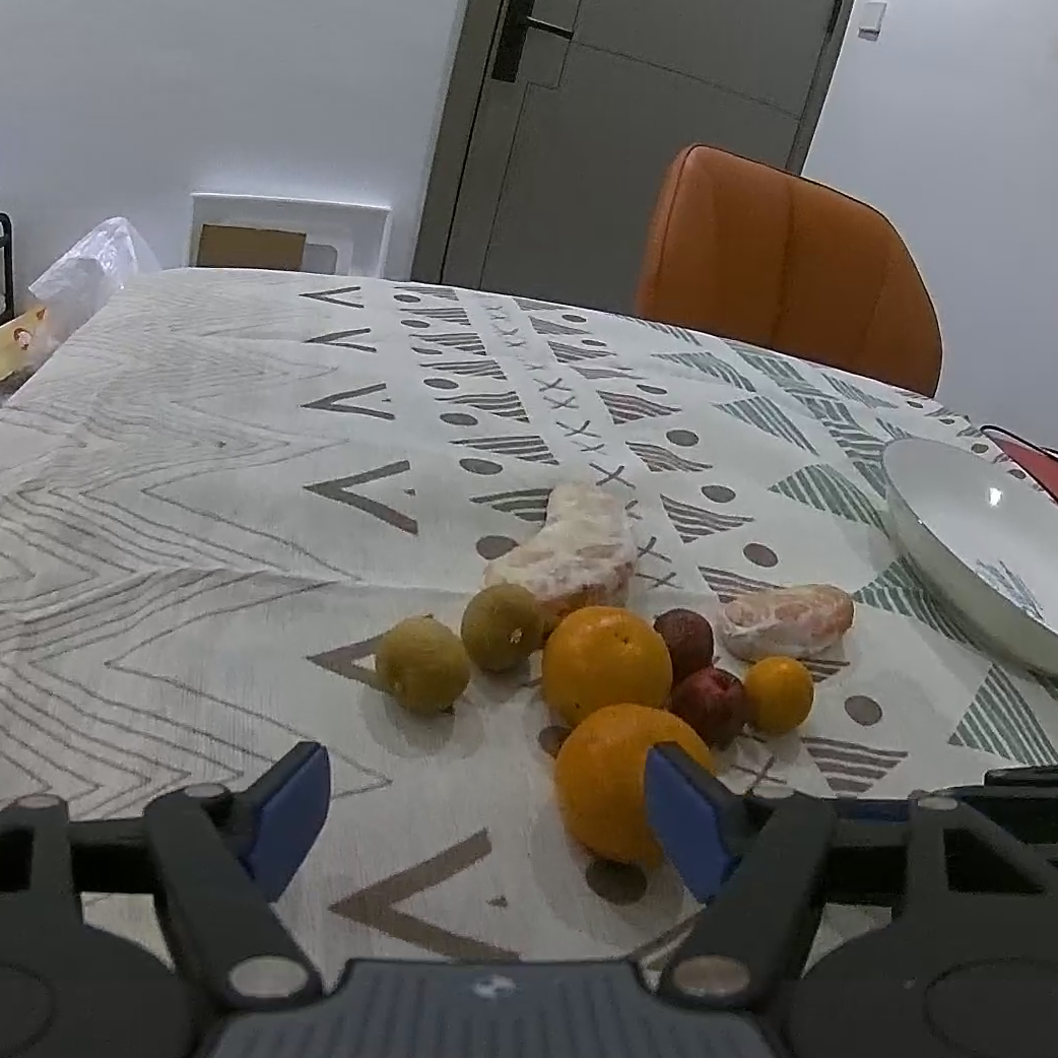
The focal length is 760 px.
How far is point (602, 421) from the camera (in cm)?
38.6
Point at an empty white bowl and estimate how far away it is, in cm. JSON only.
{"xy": [1018, 570], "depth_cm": 38.2}
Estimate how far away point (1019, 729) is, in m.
0.27
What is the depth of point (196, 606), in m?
0.23
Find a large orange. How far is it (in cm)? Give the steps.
Position in the image: (615, 779)
Edge pixels: (583, 851), (666, 710)
Span in the image = √((666 - 583)² + (851 - 710)²) = 164 px
True span ≈ 4.1 cm
Depth = focal length · true span / span in the image = 760 · 4.1 / 164 = 19.0 cm
